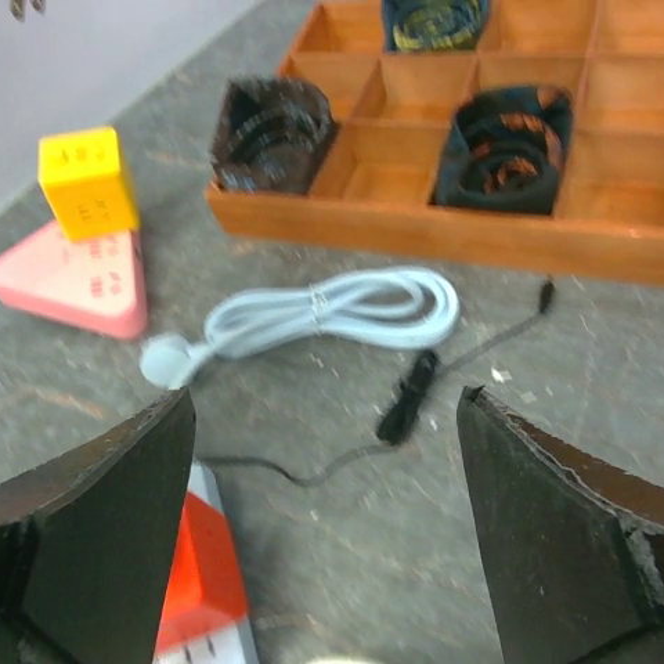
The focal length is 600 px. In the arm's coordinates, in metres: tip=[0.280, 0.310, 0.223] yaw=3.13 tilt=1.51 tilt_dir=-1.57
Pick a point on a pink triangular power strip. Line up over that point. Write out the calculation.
Pink triangular power strip: at (72, 282)
Spot straight below the gripper: (420, 589)
Gap right in the image ≈ -0.242 m
Gap up in the image ≈ 0.224 m
Image right, in the arm's axes = (cos(yaw), sin(yaw)) = (cos(3.13), sin(3.13)) = (-1.000, 0.012)
Image up, in the arm's axes = (-sin(yaw), cos(yaw)) = (-0.012, -1.000)
Move = gap right × image right + gap up × image up = -0.242 × (-1.000, 0.012) + 0.224 × (-0.012, -1.000) = (0.239, -0.227) m
Goal = tip + move = (0.280, 0.310) + (0.239, -0.227) = (0.519, 0.083) m
Length of the move = √(0.239² + (-0.227)²) = 0.330 m
Already lined up (within 0.02 m)? 0.330 ≥ 0.02, so no
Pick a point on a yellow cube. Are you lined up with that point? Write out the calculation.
Yellow cube: at (83, 179)
Spot straight below the gripper: (420, 589)
Gap right in the image ≈ -0.212 m
Gap up in the image ≈ 0.275 m
Image right, in the arm's axes = (cos(yaw), sin(yaw)) = (cos(3.13), sin(3.13)) = (-1.000, 0.012)
Image up, in the arm's axes = (-sin(yaw), cos(yaw)) = (-0.012, -1.000)
Move = gap right × image right + gap up × image up = -0.212 × (-1.000, 0.012) + 0.275 × (-0.012, -1.000) = (0.209, -0.278) m
Goal = tip + move = (0.280, 0.310) + (0.209, -0.278) = (0.489, 0.032) m
Length of the move = √(0.209² + (-0.278)²) = 0.348 m
Lined up (within 0.02 m)? 0.348 ≥ 0.02, so no
